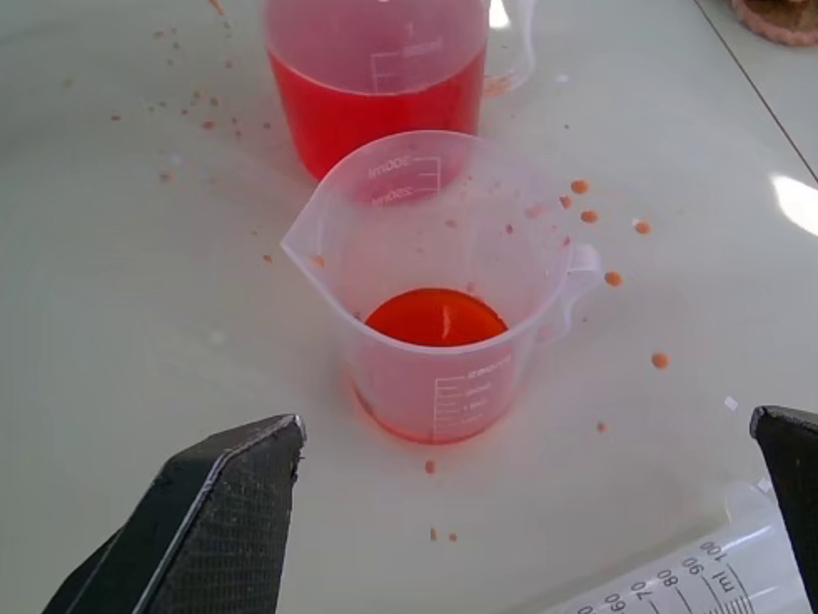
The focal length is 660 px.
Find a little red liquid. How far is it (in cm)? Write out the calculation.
Pixel: (371, 64)
Edge pixels: (277, 83), (481, 83)
Span in the image = 481 - 277 = 204 px
Real span ≈ 8.0 cm
Distance = focal length * real span / span in the image = 660 * 8.0 / 204 = 25.9 cm
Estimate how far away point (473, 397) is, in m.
0.223
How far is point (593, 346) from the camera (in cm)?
27.7
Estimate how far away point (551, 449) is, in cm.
25.6
